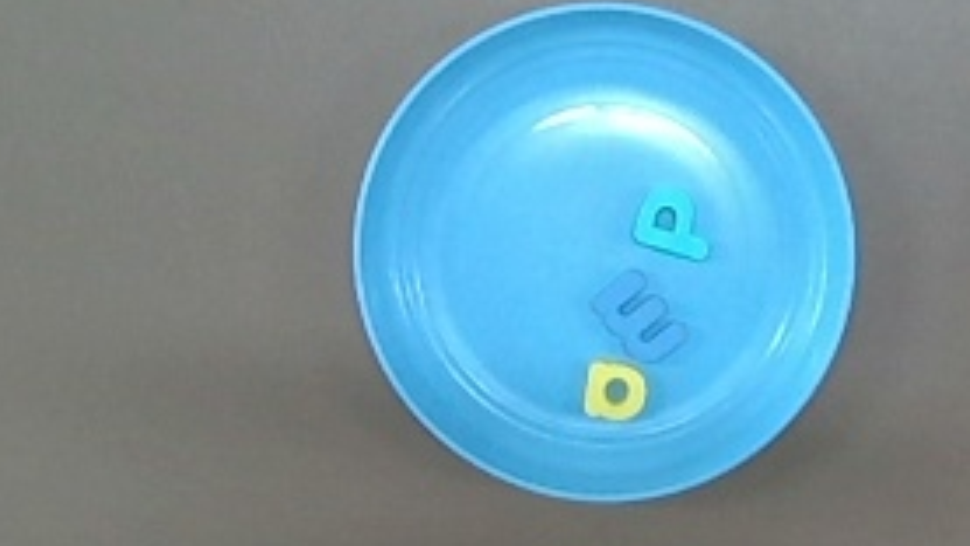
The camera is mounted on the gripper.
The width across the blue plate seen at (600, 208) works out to 196 mm.
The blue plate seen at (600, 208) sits 548 mm from the camera.
